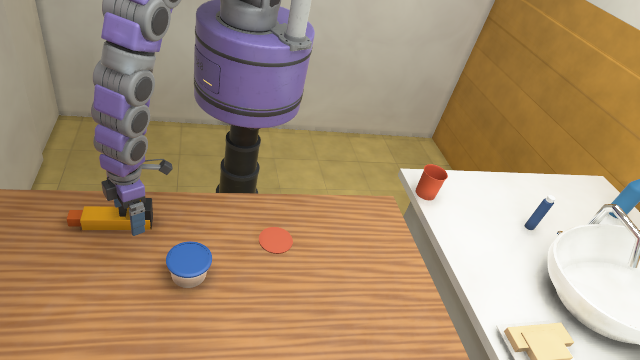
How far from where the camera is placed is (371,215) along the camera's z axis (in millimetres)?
1417

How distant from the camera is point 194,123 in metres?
2.945

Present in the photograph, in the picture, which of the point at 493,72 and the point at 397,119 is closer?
the point at 493,72

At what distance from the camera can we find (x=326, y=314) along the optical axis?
1096mm

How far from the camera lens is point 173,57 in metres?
2.611

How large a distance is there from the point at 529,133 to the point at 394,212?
1443 millimetres

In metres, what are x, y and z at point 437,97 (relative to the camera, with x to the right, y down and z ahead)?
(0.886, -0.622, 3.217)

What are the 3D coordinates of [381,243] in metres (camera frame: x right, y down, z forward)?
(0.192, 0.198, 1.329)

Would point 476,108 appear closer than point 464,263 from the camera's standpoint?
No

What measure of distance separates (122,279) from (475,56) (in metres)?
2.703

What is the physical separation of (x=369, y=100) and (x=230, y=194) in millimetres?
1976

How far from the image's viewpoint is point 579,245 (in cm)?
142.9

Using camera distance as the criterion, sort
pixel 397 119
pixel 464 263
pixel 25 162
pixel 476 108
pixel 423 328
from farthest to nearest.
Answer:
1. pixel 397 119
2. pixel 476 108
3. pixel 25 162
4. pixel 464 263
5. pixel 423 328

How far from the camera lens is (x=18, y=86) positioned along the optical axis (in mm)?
2024

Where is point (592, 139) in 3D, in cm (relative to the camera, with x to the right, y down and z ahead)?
(132.5, -19.7, 207.5)

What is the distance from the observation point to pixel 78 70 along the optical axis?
254.9cm

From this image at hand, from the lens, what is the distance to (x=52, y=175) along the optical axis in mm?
2318

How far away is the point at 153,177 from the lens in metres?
2.468

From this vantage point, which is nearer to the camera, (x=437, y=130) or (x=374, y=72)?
(x=374, y=72)

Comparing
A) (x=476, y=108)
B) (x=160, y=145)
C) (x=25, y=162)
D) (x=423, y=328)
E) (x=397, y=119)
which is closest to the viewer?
(x=423, y=328)

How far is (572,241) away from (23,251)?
160.6 centimetres

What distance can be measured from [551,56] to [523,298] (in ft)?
5.283

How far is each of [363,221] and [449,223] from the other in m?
0.312
